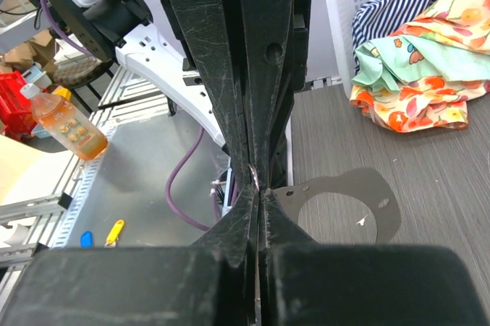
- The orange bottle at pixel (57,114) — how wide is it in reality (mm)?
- About 76 mm, judging by the image.
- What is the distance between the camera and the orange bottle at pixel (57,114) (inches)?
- Depth: 25.8 in.
